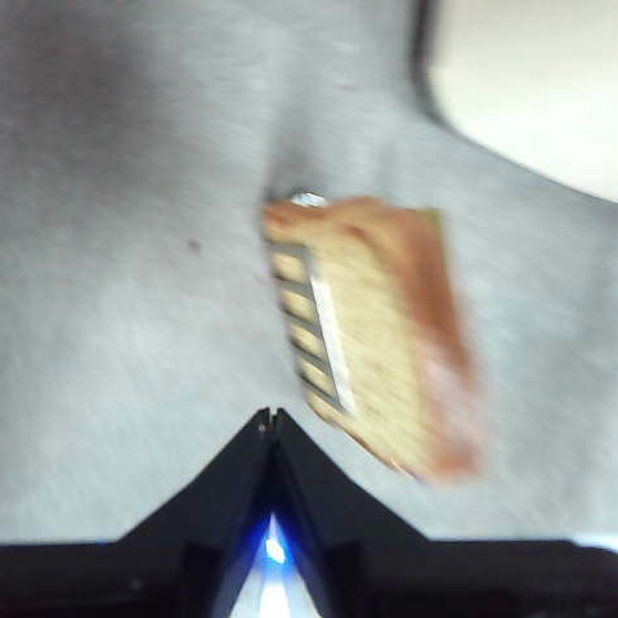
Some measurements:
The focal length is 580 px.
<question>whats the distance to the bread near <390, 337> from the gripper fingers</question>
<answer>The gap is 8.6 cm.</answer>
